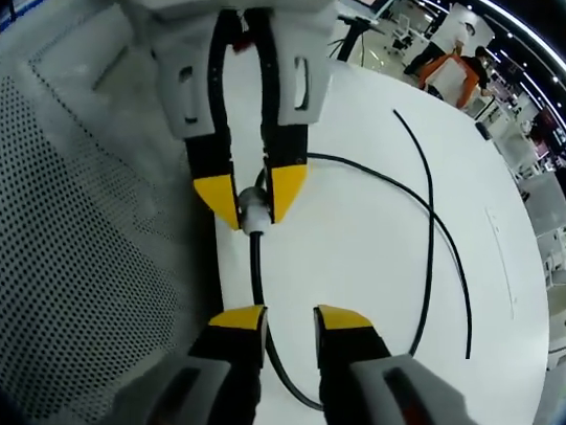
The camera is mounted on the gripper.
depth to the spot at [385, 261] ... 232 millimeters.
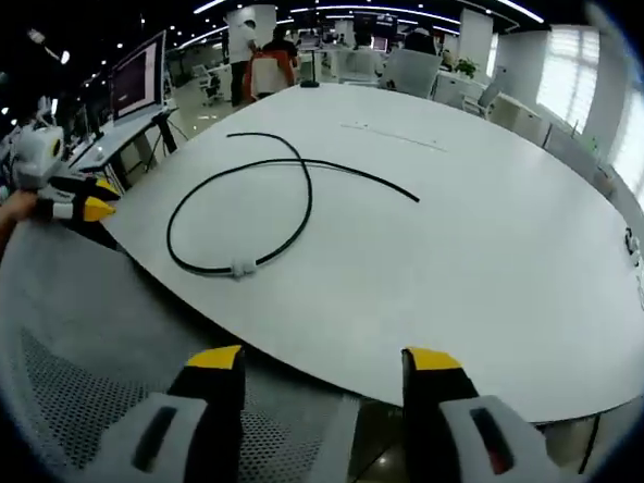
depth to the spot at [140, 263] ... 291 millimeters.
